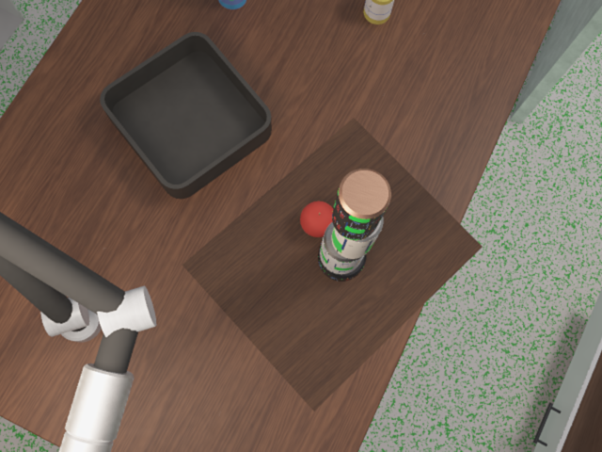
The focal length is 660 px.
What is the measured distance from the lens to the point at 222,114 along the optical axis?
4.114ft

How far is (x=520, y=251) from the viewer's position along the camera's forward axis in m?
2.037

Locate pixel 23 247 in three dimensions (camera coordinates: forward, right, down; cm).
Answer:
(75.0, -30.9, 2.4)

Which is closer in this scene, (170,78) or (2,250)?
(2,250)

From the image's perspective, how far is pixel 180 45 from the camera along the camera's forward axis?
1.236 metres

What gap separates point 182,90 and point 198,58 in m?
0.073

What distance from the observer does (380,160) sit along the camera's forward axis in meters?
1.242

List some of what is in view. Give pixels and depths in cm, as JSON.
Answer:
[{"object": "bin", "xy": [187, 114], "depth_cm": 125.2}, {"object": "can", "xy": [360, 203], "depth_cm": 81.2}]

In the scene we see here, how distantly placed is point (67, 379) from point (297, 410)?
0.391 m

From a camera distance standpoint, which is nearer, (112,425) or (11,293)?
(112,425)

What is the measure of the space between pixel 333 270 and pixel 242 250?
0.575ft

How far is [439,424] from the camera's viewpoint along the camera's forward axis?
1.899 m

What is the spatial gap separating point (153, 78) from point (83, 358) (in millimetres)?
529

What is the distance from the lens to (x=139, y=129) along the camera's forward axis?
1.241m

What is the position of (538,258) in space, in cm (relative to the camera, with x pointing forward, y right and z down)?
(203.3, 74.2, 10.1)

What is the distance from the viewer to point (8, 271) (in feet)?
2.826

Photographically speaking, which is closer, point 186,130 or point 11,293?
point 11,293

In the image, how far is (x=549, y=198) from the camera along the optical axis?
208.5cm
